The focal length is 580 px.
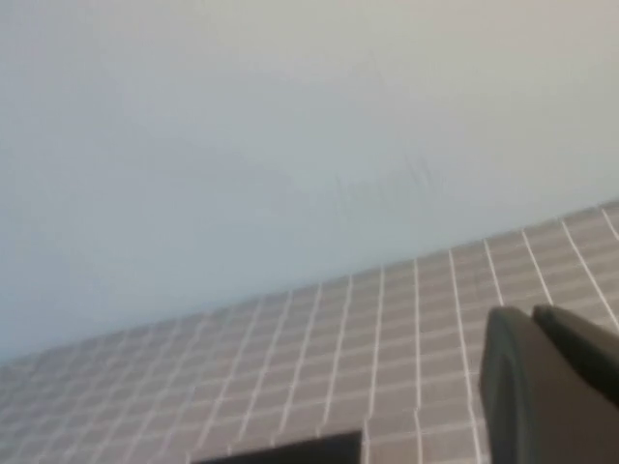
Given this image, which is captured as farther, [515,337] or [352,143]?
[352,143]

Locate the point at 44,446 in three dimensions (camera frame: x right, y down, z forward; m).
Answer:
(-0.322, 0.260, 0.734)

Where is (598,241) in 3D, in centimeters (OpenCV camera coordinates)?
(35.2, 0.3, 69.6)

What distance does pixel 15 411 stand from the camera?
0.849m

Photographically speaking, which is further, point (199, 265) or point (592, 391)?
point (199, 265)

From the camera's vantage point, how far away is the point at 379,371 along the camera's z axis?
623 mm

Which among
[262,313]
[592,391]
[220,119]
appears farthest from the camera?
[262,313]

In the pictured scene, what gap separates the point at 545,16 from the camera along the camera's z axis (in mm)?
662

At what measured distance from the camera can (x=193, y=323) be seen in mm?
896

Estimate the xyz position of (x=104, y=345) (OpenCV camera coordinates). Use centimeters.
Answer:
(-31.6, 17.3, 94.3)

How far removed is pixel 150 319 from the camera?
946 millimetres

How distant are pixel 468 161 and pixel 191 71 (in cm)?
37.5

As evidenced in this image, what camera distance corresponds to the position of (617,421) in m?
0.074

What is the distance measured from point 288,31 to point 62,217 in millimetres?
445

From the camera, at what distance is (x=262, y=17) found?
2.312ft

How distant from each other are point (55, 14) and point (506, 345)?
789 millimetres

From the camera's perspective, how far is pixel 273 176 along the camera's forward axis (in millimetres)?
799

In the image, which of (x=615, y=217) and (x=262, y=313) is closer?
(x=615, y=217)

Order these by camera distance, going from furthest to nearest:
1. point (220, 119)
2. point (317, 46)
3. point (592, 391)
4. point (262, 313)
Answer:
1. point (262, 313)
2. point (220, 119)
3. point (317, 46)
4. point (592, 391)

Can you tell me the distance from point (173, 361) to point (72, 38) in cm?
44.8

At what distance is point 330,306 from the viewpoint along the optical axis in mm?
786

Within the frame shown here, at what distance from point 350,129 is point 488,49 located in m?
0.187

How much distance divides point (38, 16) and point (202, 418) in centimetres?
54.2
